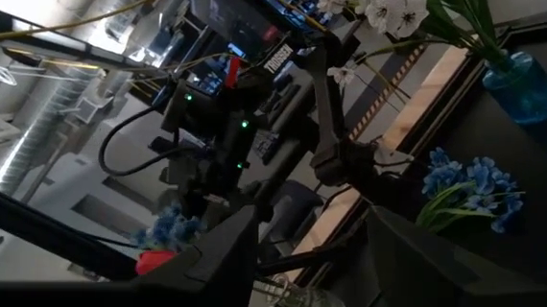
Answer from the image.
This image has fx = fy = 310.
Test item: indicate whether the vase at (x=517, y=82) is located left or right of the gripper.
A: right
B: left
A: right
if the hand moves 600 mm straight ahead, does it still fall short of the vase at (x=517, y=82)
A: Yes
B: No
B: No
